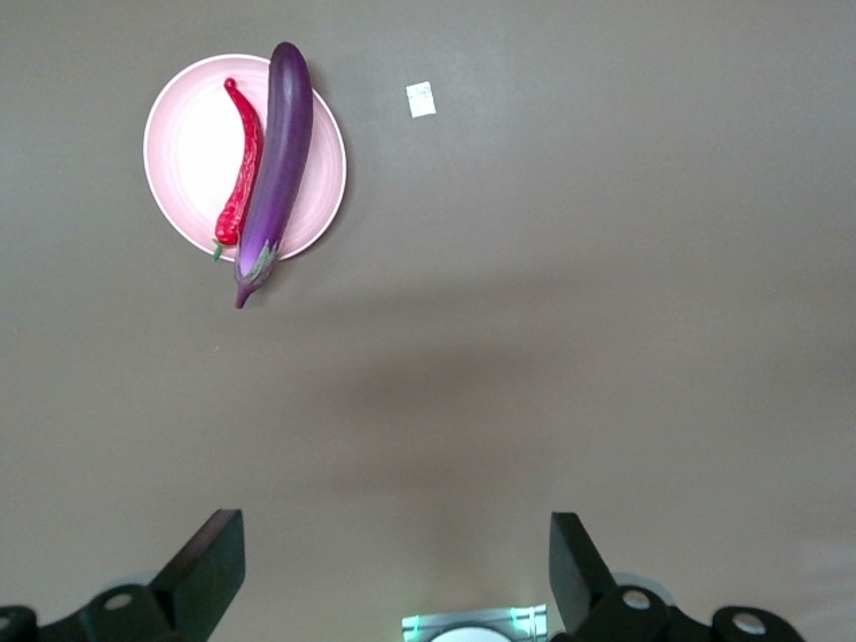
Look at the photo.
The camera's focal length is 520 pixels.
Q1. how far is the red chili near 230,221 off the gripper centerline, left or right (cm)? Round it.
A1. 19cm left.

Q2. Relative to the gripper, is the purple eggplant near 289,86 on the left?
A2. Yep.

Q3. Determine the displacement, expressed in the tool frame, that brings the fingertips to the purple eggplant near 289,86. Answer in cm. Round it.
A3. 12cm left, 25cm up and 32cm forward.

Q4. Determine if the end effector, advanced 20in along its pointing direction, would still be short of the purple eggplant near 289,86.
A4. Nope.

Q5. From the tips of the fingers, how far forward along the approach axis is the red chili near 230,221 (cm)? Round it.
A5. 36cm.

